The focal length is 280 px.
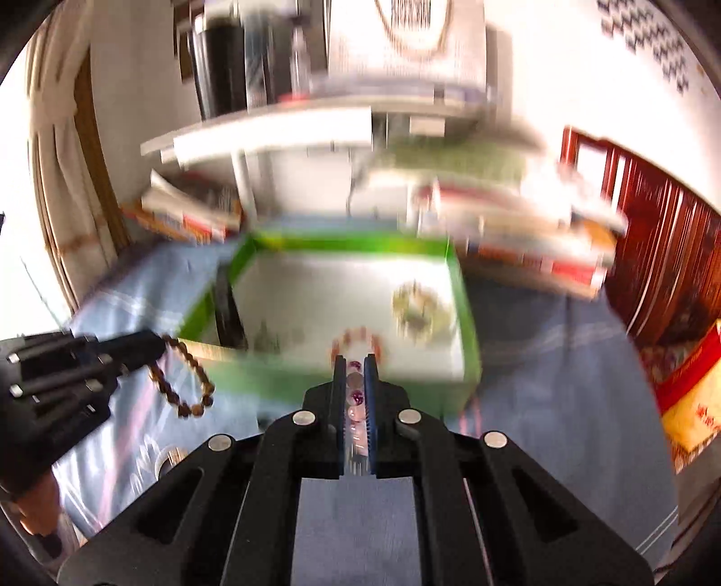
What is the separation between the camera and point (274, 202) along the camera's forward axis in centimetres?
60.3

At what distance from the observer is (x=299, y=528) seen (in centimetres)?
15.8

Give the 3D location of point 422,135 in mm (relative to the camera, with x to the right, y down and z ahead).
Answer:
(111, -265, 405)

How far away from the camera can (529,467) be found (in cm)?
5.2

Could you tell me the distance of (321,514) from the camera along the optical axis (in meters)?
0.169

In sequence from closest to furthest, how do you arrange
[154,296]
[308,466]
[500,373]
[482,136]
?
[308,466], [500,373], [154,296], [482,136]

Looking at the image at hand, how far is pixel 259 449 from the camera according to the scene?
0.205ft

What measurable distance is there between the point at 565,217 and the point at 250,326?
15.17 inches

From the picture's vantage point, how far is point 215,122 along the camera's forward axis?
24.1 centimetres

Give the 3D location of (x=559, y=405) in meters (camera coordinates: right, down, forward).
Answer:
(0.213, 0.119, 0.217)

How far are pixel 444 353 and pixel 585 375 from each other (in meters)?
0.187

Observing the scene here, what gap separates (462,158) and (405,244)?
5.47 inches

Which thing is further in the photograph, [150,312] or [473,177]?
[150,312]

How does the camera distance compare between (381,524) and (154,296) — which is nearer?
(381,524)

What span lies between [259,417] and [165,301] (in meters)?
0.277

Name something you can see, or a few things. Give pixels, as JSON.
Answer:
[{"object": "pink bead bracelet", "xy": [355, 397]}]

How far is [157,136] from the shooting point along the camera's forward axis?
0.490 m

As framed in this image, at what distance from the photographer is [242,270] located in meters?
0.351
